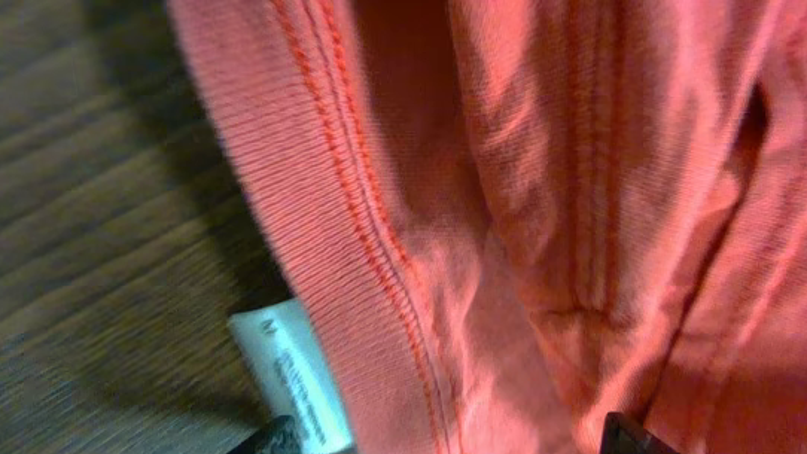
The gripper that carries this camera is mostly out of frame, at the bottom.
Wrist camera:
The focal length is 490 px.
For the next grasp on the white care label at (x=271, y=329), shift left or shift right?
Left.

